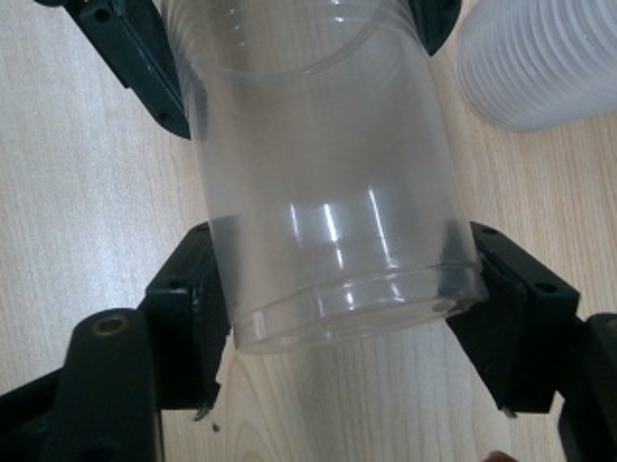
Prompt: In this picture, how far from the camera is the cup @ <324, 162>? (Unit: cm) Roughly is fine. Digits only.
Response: 7

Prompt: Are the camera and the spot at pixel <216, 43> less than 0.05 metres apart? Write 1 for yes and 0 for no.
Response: 0

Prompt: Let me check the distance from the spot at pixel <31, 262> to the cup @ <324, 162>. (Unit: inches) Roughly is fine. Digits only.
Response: 6

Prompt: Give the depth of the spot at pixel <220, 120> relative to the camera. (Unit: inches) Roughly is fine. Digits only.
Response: 3

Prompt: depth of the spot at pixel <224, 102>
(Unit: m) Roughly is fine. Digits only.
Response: 0.08

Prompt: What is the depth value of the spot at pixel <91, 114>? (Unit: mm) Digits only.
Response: 179

